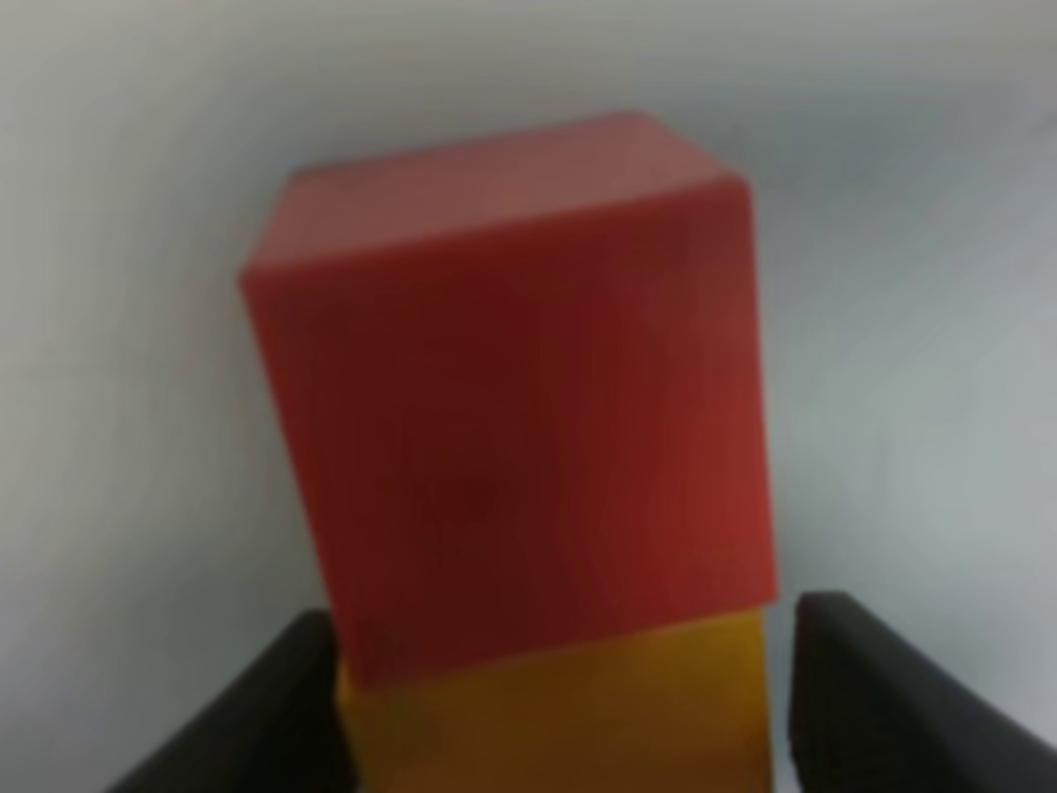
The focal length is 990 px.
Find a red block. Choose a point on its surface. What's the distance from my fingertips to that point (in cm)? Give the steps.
Where the fingertips would meet: pixel (564, 658), depth ≈ 12.0 cm
Red block: pixel (514, 398), depth ≈ 8.6 cm
Forward = object depth - fingertip depth = 8.6 - 12.0 = -3.4 cm
Right of the fingertips ≈ -0.6 cm
Down from the fingertips ≈ -3.1 cm
Distance = sqrt(forward^2 + right^2 + down^2) = sqrt((-3.4)^2 + (-0.6)^2 + (-3.1)^2) = 4.6 cm
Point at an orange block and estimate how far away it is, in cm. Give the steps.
Pixel: (554, 702)
Edges: (341, 714), (767, 700)
Size in pixels = sqrt((767 - 341)^2 + (714 - 700)^2) = 426 px
True size ≈ 4.5 cm
Depth = focal length * true size / size in pixels = 990 * 4.5 / 426 = 10.5 cm
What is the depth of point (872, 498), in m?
0.139
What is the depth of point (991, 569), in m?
0.148
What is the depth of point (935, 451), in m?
0.137
